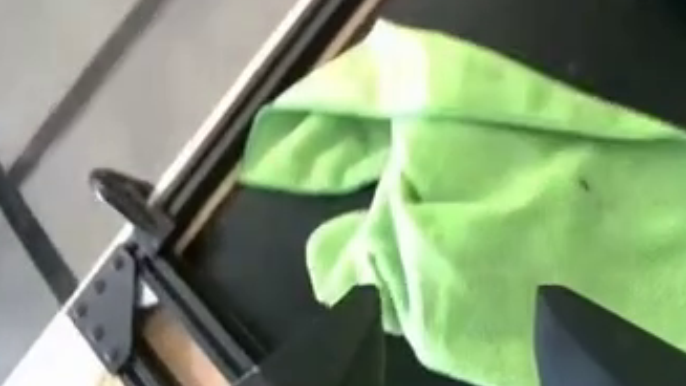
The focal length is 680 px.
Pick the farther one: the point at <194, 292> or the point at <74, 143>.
The point at <74, 143>
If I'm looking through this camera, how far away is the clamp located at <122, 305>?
442 mm
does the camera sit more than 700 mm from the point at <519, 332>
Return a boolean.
False
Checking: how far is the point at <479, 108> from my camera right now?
344 mm
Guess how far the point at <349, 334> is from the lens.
85 mm
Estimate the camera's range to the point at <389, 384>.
379 mm
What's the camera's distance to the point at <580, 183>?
321 mm
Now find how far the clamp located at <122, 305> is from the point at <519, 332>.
255 mm
